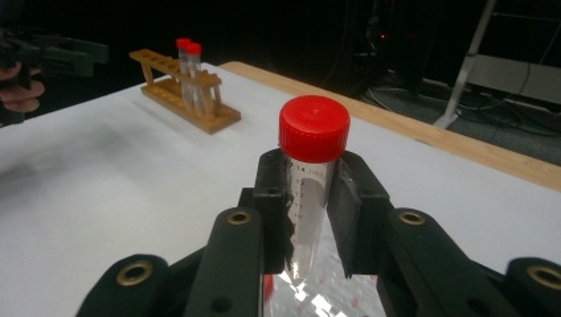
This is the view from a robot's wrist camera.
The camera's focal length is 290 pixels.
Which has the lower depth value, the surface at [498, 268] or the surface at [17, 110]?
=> surface at [498, 268]
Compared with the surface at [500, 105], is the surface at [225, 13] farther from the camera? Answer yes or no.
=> no
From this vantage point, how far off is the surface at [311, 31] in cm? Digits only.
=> 157.2
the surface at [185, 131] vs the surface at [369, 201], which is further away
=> surface at [185, 131]
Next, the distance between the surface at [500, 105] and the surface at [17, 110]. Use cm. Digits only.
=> 221.9
